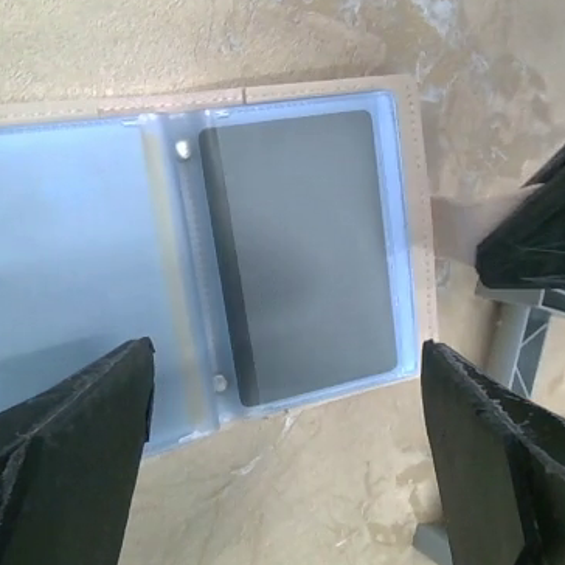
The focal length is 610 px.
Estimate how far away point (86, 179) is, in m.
0.16
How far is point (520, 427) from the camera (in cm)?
9.1
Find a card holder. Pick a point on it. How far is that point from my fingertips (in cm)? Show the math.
Where the fingertips would meet: pixel (285, 355), depth ≈ 14.8 cm
Card holder: pixel (238, 233), depth ≈ 17.6 cm
Forward = object depth − fingertip depth = 17.6 − 14.8 = 2.8 cm
Right of the fingertips ≈ -1.5 cm
Down from the fingertips ≈ -3.1 cm
Distance = √(forward² + right² + down²) = √(2.8² + (-1.5)² + (-3.1)²) = 4.4 cm
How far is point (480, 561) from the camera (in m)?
0.10
